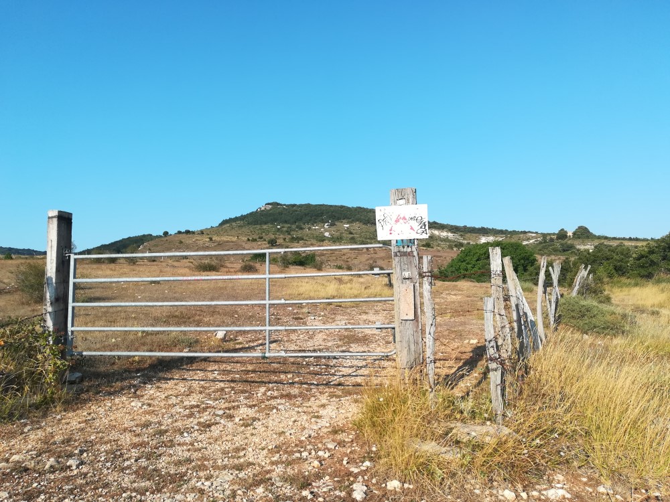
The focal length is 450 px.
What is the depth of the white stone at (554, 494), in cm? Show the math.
Edge pixels: (542, 495), (568, 492)
Actual size ≈ 18.2 cm
Apparent size = √((568 - 542)² + (495 - 492)²) = 26 px
Distance = focal length × actual size / apparent size = 450 × 18.2 / 26 = 315.0 cm
